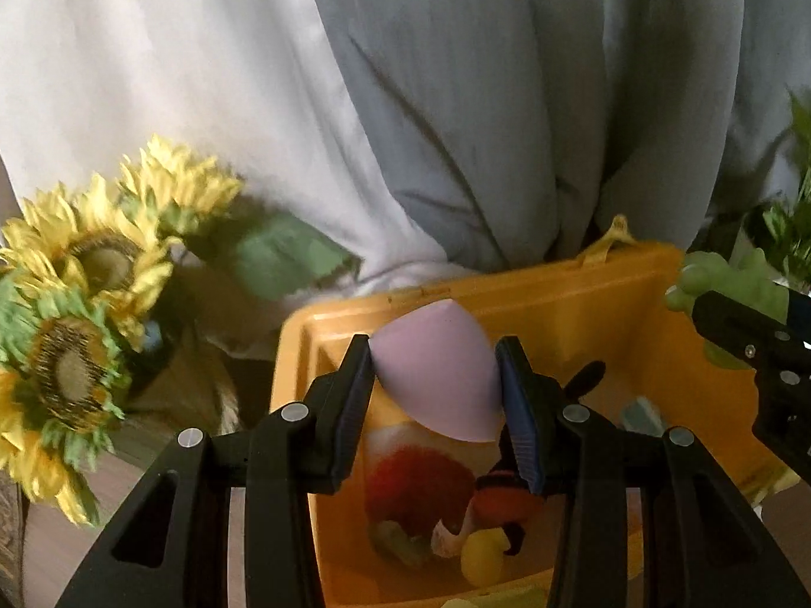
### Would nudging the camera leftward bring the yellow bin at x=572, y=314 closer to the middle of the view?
no

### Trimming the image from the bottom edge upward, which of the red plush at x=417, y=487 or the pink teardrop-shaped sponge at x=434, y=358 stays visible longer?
the pink teardrop-shaped sponge

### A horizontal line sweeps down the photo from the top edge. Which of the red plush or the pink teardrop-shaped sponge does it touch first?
the pink teardrop-shaped sponge

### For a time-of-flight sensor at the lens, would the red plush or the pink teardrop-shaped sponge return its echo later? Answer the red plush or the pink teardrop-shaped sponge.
the red plush

